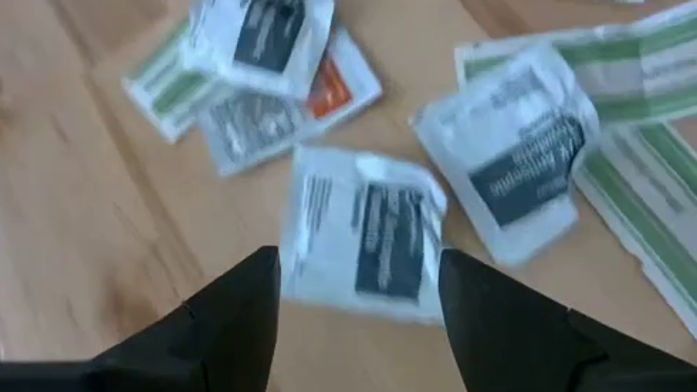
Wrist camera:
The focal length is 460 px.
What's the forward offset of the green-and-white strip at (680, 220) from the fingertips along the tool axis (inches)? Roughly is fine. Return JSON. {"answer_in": 1}
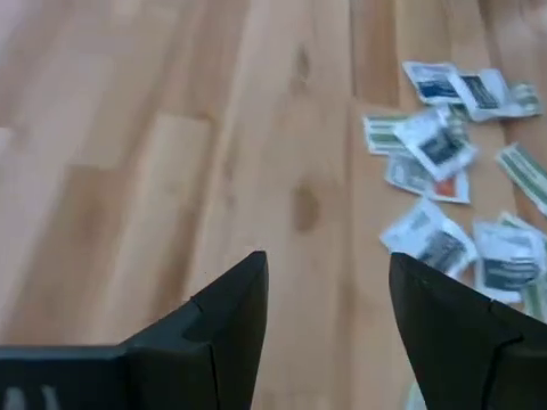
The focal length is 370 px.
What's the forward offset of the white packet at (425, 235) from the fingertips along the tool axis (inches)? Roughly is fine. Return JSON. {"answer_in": 5}
